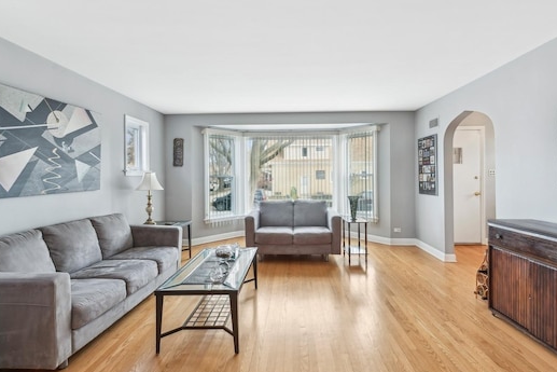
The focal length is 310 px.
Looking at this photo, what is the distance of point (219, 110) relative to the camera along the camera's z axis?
17.3 ft

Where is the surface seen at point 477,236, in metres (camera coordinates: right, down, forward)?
(3.53, 0.90, 5.46)

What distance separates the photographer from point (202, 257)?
10.3 feet

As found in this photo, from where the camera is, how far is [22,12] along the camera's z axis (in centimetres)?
216

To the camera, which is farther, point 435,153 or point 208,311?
point 435,153

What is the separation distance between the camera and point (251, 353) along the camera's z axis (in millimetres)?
2268

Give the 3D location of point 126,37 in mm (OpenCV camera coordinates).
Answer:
(-1234, -1210, 2534)

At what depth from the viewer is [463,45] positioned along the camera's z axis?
105 inches

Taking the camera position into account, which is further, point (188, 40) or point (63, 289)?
point (188, 40)

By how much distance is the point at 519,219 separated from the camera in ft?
9.49

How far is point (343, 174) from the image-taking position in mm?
5988

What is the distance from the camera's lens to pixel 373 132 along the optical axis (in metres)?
5.57

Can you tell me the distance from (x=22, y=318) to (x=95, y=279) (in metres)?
0.65

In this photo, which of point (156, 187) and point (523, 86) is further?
point (156, 187)

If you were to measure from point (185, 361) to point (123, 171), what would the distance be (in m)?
2.99

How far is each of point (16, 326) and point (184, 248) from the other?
11.0ft

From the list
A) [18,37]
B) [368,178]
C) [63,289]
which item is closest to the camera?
[63,289]

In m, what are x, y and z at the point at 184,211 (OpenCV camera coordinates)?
(-1.68, 0.46, 5.66)

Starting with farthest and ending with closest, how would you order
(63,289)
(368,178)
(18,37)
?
(368,178)
(18,37)
(63,289)

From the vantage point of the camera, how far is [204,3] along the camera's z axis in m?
2.03

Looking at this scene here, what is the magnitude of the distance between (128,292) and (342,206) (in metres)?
4.19

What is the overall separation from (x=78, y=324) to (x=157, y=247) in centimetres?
161

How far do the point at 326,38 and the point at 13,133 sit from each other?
2737 mm
